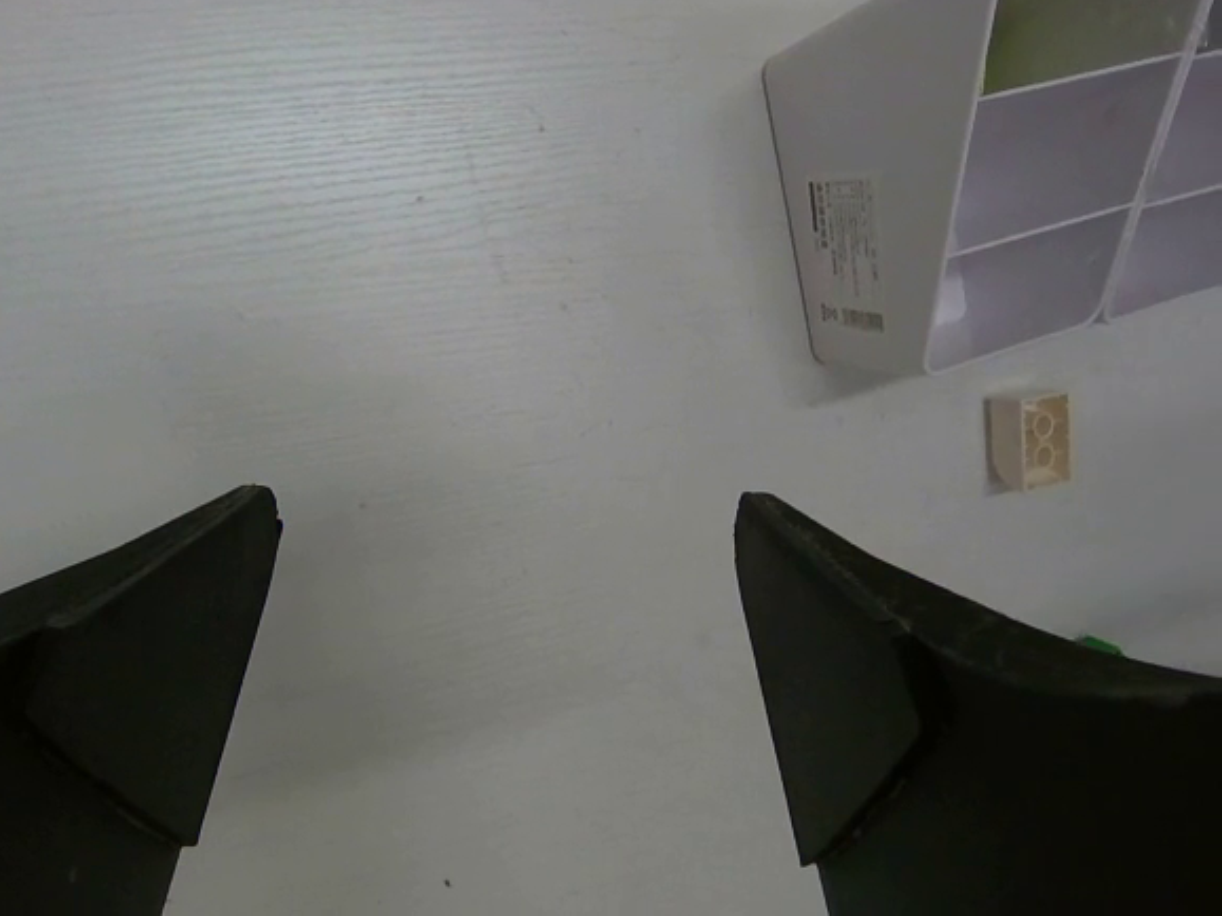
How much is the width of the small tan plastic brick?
A gripper closing on the small tan plastic brick needs an opening of about 3.9 cm.

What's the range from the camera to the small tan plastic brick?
From the viewpoint of this photo, the small tan plastic brick is 40.8 cm away.

